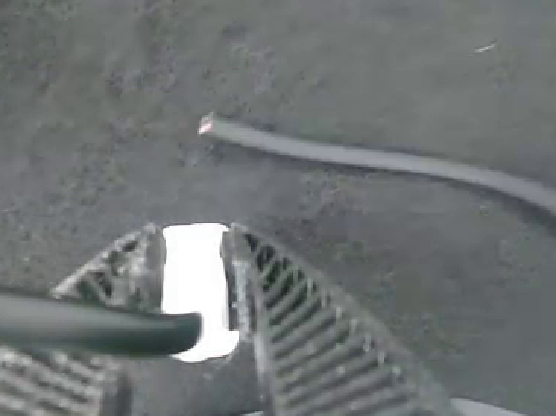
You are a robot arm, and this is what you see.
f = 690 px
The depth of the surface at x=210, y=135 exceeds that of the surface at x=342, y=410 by 8 cm.
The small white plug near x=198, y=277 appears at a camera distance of 12 cm.
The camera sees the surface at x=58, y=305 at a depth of 8 cm.
